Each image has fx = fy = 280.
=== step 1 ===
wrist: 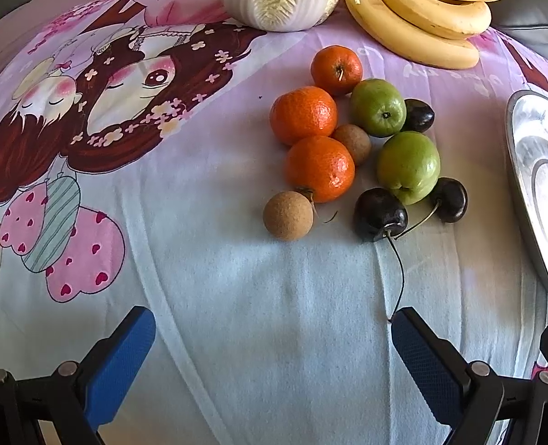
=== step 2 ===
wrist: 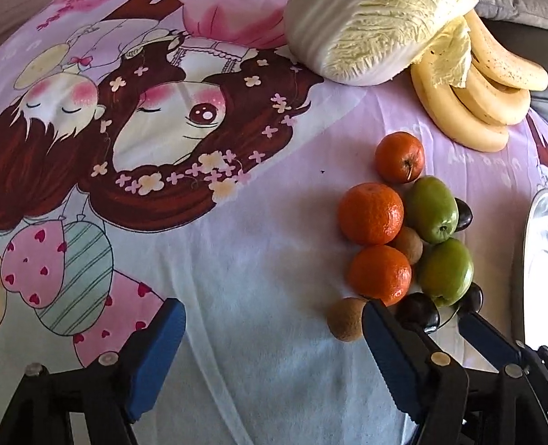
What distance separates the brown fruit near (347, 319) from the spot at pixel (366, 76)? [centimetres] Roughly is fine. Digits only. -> 18
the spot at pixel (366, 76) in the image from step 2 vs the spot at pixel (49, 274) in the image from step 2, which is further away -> spot at pixel (366, 76) in the image from step 2
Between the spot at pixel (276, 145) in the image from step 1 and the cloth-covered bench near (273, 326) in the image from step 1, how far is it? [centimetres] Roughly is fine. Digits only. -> 11
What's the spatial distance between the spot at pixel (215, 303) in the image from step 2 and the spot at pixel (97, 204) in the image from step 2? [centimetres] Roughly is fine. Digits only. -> 10
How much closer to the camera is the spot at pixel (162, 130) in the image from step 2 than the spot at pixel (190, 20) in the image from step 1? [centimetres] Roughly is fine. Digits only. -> 6
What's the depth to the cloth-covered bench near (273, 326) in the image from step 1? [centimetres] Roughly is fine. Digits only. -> 13
